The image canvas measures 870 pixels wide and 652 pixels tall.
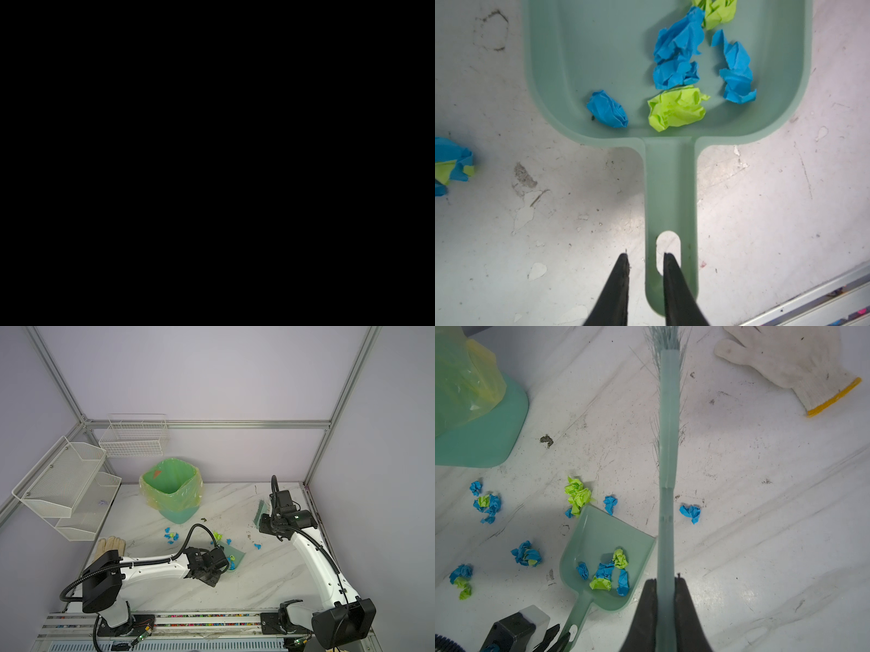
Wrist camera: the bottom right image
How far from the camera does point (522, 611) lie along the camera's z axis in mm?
219

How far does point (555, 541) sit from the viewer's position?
368mm

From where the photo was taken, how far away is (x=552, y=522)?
370mm

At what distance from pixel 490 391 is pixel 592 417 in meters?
0.151

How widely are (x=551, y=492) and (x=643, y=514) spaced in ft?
0.634

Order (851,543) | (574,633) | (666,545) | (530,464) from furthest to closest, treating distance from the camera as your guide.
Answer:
(530,464)
(574,633)
(851,543)
(666,545)

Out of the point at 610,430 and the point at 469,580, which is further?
the point at 469,580

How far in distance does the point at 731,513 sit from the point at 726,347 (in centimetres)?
24.8

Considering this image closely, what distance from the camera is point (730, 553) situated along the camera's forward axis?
27.8 centimetres

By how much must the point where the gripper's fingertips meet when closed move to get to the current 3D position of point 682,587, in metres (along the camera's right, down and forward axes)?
(0.009, -0.006, -0.012)

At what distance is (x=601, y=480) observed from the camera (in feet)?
1.125

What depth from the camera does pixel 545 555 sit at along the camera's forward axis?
0.373 meters

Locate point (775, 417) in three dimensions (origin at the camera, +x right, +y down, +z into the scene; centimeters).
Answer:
(18.6, -10.2, 26.4)

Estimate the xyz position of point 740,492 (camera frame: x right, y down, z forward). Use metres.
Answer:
(0.137, 0.005, 0.276)

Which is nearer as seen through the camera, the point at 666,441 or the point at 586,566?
the point at 666,441

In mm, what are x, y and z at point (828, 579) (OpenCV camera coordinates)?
(244, 117, 242)

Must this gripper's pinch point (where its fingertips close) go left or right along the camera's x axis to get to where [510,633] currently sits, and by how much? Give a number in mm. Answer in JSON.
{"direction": "left", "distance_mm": 141}

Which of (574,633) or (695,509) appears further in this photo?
(574,633)

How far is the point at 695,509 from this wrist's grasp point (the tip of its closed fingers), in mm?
206

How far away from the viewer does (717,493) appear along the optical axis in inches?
11.23

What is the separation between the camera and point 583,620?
30.6cm

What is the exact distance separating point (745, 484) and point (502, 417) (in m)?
0.435

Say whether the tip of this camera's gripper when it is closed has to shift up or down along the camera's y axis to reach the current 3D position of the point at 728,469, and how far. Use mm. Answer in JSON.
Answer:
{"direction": "up", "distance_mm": 77}

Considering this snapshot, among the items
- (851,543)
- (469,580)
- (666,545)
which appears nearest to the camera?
(666,545)

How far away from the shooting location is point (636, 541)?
32.2cm

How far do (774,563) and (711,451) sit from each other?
7.14 inches

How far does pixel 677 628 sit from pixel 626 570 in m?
0.277
